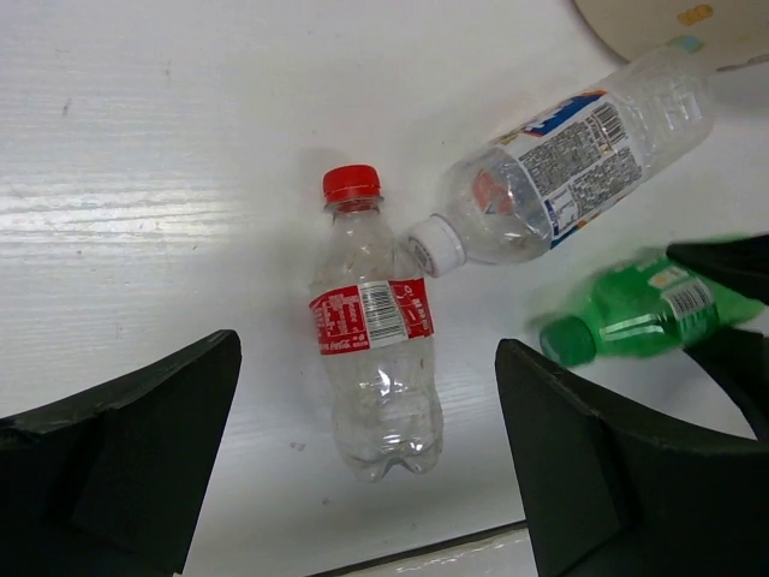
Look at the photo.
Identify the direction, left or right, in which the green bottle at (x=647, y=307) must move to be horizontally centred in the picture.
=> Left
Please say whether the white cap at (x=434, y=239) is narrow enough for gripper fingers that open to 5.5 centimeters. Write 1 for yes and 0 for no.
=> 1
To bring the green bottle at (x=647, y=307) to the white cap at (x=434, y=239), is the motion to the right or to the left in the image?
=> Left
